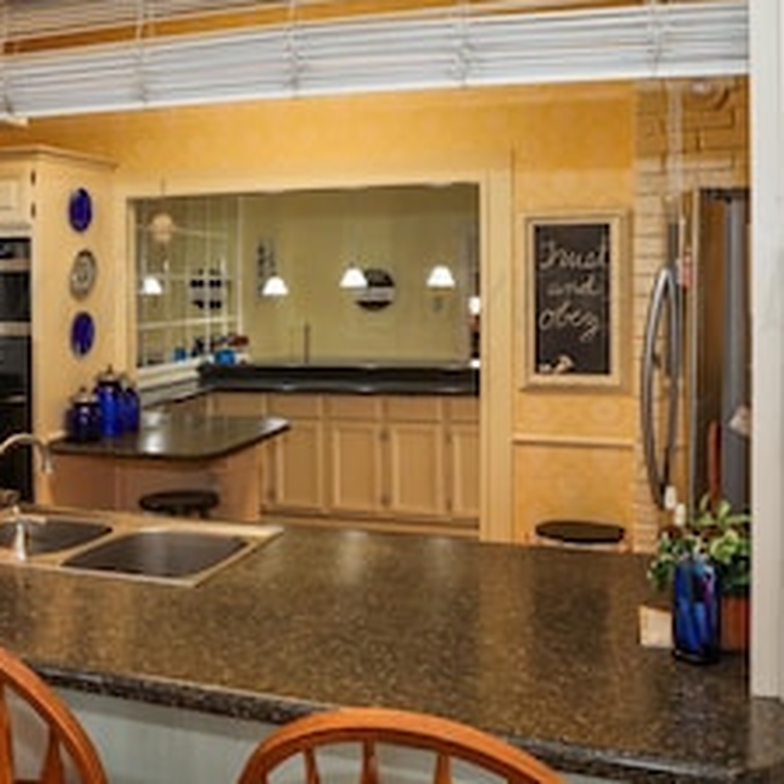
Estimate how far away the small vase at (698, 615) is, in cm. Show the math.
Endpoints: (694, 554), (696, 664)
Real size ~ 17.4 cm
Size in the image = sqrt((696 - 694)**2 + (664 - 554)**2) = 110 px
Focal length ~ 980 px
Distance = focal length * real size / size in the image = 980 * 17.4 / 110 = 155.0 cm
